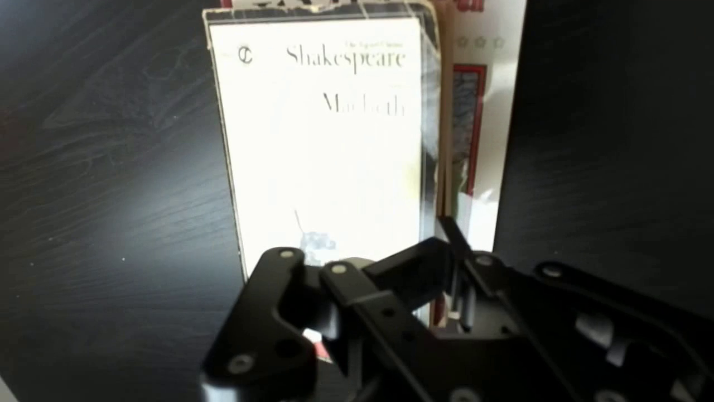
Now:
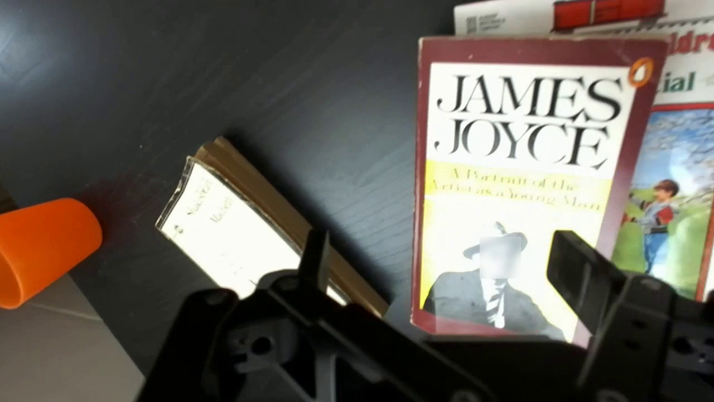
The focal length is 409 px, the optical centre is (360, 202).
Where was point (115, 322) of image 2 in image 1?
out of view
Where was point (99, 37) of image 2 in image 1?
out of view
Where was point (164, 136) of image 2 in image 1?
out of view
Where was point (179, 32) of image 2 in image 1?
out of view
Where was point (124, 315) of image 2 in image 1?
out of view
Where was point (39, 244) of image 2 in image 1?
out of view
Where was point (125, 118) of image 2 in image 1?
out of view
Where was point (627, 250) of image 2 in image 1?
hidden
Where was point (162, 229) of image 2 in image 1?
out of view
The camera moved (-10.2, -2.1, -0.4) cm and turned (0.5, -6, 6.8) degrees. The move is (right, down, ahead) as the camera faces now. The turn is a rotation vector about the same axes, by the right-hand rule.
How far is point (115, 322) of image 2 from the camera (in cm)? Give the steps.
Same point in image 1: out of view, so can't triangulate
Estimated depth: about 45.6 cm
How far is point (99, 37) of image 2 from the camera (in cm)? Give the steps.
Same point in image 1: out of view, so can't triangulate
Estimated depth: about 30.7 cm
